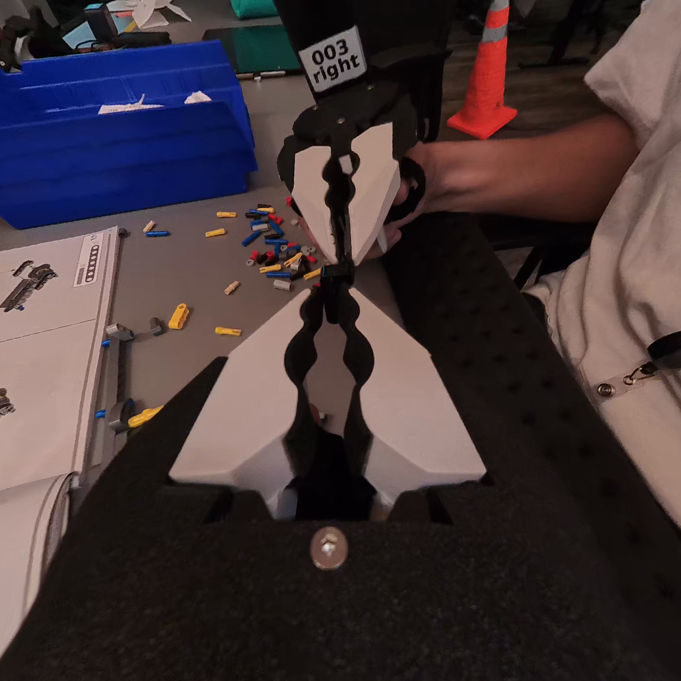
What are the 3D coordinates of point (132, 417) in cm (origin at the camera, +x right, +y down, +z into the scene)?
(-14.3, 5.2, 21.5)

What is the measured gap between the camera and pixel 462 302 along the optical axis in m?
0.251

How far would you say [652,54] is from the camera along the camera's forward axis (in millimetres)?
255

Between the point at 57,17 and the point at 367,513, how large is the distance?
6378 mm

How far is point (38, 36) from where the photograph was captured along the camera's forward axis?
1.620 feet

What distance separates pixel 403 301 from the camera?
263mm

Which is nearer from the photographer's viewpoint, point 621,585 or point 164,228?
point 621,585

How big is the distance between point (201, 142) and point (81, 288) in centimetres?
18.6

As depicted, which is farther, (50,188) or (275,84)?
(275,84)

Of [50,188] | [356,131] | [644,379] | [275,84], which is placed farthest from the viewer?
[275,84]

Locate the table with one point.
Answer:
[186, 279]

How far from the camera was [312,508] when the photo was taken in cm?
19.7

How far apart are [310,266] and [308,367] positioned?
0.218 metres

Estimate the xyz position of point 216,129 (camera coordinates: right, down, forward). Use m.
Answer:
(-0.125, -0.214, 0.305)

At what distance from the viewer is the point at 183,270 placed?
0.306 metres

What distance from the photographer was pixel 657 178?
22.2cm

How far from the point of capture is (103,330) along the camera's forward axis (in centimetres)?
26.1

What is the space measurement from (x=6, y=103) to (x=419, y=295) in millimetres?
553
